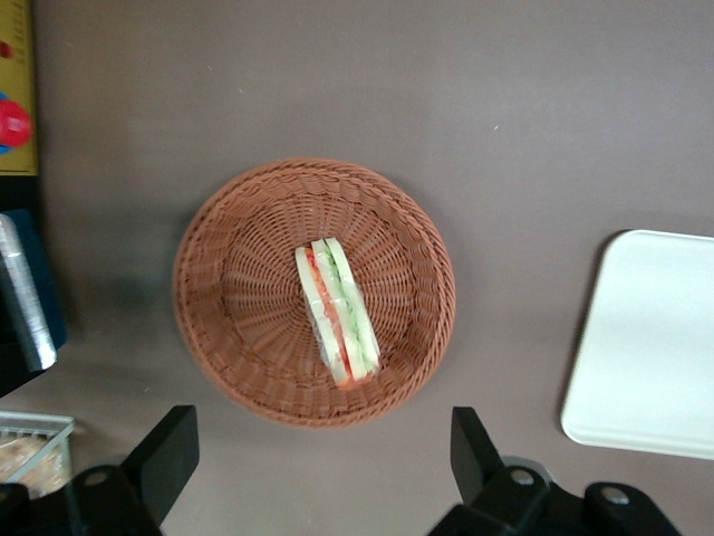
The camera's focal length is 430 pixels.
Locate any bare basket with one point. I can't tell, because I don't see any bare basket.
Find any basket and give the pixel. (224, 239)
